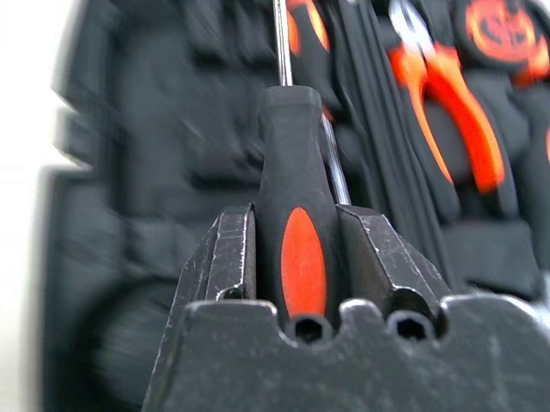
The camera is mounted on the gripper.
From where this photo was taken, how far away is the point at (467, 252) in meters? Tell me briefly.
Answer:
It's roughly 0.154 m from the lens.
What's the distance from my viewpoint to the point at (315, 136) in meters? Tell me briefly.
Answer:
That's 0.099 m.
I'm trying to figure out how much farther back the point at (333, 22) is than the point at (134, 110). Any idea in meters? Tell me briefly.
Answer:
Estimated 0.027 m.
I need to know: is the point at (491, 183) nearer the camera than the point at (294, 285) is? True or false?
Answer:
False
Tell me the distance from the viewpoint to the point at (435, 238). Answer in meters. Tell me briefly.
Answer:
That's 0.151 m.
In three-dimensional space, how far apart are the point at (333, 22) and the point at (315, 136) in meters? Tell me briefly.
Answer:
Close to 0.130 m.
